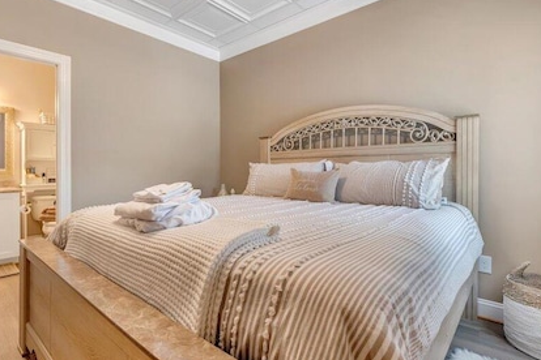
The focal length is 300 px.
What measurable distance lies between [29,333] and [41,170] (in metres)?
3.33

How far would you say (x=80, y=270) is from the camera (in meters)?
1.37

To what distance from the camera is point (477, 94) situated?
229 centimetres

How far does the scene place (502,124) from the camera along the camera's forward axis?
2182 millimetres

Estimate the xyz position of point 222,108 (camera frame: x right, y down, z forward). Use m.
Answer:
(-0.67, -1.01, 4.25)

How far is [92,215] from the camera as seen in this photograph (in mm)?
1687

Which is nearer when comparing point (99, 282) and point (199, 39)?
point (99, 282)

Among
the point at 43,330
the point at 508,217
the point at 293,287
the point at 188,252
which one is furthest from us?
the point at 508,217

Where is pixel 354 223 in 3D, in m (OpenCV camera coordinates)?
(0.41, 0.21, 1.49)

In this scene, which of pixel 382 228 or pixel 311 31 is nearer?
pixel 382 228

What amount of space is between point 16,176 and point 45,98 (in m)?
1.18

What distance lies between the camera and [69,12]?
9.30ft

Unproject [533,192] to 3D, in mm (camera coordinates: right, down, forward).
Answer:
(1780, 81, 2079)

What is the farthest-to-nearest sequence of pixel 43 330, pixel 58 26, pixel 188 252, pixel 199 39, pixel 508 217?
pixel 199 39
pixel 58 26
pixel 508 217
pixel 43 330
pixel 188 252

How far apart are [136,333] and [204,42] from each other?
3.84 meters

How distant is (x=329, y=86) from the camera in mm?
3152

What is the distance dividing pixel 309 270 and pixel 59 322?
1.25 meters

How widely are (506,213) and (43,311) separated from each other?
115 inches

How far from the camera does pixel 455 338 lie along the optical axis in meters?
1.96

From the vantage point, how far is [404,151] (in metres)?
2.54

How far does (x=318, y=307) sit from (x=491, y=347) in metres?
1.78

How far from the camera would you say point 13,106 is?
3.97m

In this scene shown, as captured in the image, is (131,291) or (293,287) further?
(131,291)
